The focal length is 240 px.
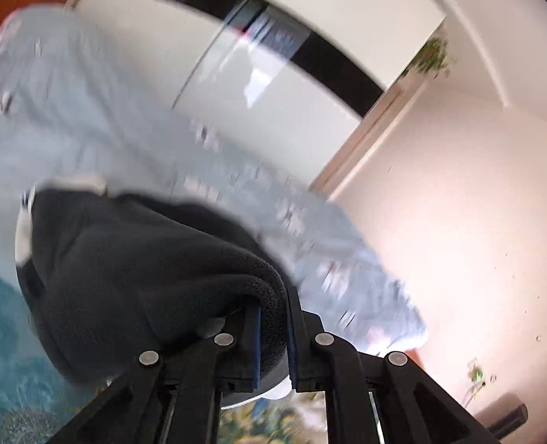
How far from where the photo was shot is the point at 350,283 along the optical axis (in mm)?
571

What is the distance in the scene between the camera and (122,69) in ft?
1.93

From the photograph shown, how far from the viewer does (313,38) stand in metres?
0.98

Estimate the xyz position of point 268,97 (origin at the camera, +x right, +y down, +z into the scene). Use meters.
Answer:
(-0.024, -0.678, 1.180)

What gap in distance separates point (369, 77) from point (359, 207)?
168.3 centimetres

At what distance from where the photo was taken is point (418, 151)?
216.1 cm

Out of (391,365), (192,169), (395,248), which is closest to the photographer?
(391,365)

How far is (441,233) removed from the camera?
164.0 centimetres

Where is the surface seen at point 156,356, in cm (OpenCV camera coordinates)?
(-3.8, 4.4, 6.2)

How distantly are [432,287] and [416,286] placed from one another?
0.469 ft

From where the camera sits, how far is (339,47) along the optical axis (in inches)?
40.43

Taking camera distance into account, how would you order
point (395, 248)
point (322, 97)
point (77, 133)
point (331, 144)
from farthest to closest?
1. point (395, 248)
2. point (331, 144)
3. point (322, 97)
4. point (77, 133)

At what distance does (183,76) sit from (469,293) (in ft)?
7.40

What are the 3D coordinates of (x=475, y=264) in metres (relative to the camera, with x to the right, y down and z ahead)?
(1.499, 0.294, 1.285)

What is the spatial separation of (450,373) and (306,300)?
5.306 feet

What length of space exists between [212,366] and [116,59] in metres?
0.94

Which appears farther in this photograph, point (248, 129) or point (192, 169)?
point (248, 129)

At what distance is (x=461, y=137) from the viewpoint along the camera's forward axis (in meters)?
1.73

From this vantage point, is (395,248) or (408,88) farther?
(408,88)

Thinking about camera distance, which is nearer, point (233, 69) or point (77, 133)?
point (77, 133)

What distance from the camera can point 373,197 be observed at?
2.49m

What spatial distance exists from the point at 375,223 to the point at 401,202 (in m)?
0.35

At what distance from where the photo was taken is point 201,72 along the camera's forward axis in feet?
3.33
